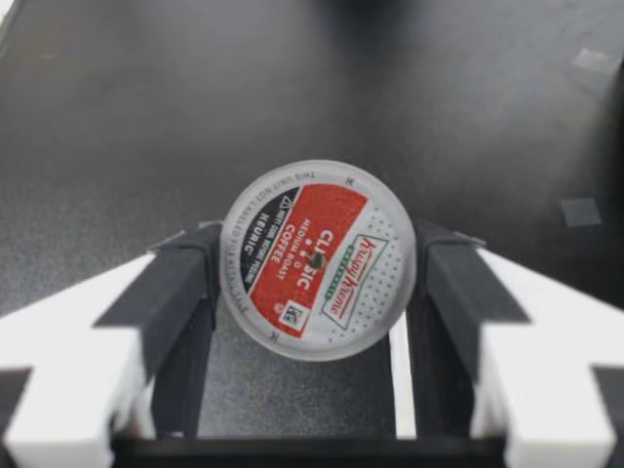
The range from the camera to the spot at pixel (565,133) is 0.378 m.
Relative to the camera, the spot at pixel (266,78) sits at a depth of 0.439 m.
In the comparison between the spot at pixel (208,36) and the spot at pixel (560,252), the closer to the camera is the spot at pixel (560,252).
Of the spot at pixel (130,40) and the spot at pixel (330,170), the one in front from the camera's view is the spot at pixel (330,170).
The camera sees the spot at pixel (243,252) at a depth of 0.117 m.
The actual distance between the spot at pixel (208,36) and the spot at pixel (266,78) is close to 0.076 m.
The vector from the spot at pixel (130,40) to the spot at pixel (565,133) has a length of 0.329 m.
